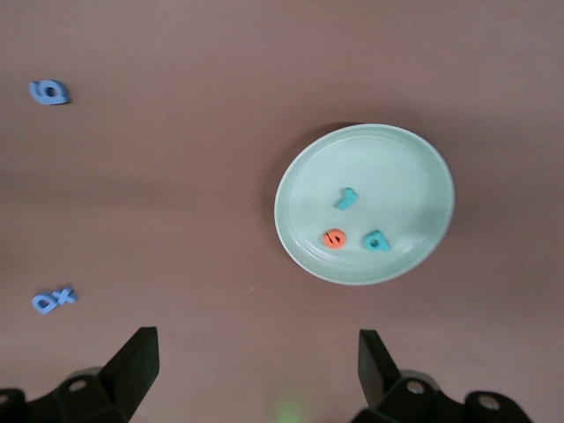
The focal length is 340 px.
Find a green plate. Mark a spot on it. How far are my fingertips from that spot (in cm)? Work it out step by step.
Where the fingertips would meet: at (261, 337), depth ≈ 16.4 cm
Green plate: at (400, 178), depth ≈ 38.6 cm
Ahead = object depth - fingertip depth = 38.6 - 16.4 = 22.2 cm
Right of the fingertips ≈ 14.2 cm
Down from the fingertips ≈ -9.9 cm
Straight-line distance = √(ahead² + right² + down²) = √(22.2² + 14.2² + (-9.9)²) = 28.2 cm
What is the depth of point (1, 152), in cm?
39.0
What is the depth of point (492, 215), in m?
0.409
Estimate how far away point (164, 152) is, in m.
0.386
